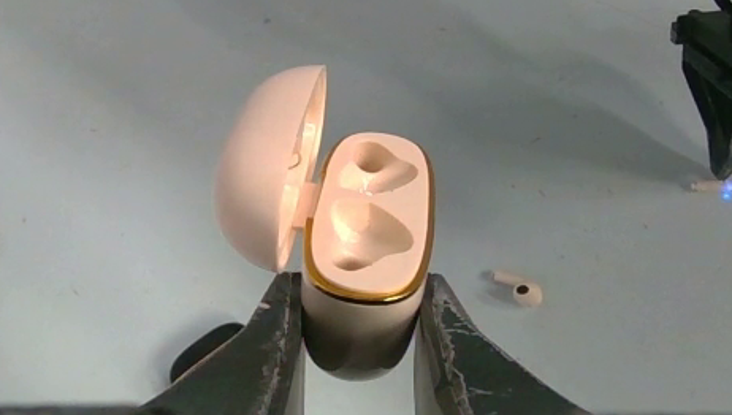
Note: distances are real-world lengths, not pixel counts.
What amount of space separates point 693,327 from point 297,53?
309 millimetres

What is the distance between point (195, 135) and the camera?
1.522ft

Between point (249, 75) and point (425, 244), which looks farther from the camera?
point (249, 75)

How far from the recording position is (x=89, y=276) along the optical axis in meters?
0.430

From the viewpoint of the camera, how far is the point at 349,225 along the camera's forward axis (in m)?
0.125

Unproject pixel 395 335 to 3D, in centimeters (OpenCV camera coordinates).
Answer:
(0.5, 2.2, 11.9)

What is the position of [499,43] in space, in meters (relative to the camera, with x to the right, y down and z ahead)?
(0.092, -0.112, 0.466)

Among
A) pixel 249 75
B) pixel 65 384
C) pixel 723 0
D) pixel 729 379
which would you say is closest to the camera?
pixel 723 0

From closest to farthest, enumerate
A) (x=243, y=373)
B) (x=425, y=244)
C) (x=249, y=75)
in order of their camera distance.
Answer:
(x=243, y=373)
(x=425, y=244)
(x=249, y=75)

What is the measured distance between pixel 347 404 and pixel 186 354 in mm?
98

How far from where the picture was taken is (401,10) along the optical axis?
48.8 cm

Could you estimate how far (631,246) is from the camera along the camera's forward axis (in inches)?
15.60

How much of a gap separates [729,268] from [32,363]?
41.3 cm

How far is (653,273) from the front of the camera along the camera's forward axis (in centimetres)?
38.8

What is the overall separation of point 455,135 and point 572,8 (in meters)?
0.130

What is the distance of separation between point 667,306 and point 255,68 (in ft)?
1.011

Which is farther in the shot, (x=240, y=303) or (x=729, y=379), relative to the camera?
(x=240, y=303)

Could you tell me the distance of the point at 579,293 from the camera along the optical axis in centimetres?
38.8

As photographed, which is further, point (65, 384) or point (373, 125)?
point (373, 125)

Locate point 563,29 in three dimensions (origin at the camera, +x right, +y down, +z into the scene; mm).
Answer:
(136, -122, 464)

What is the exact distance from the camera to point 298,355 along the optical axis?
103 mm

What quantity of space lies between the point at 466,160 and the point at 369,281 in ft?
1.072

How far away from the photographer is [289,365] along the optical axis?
0.096 m
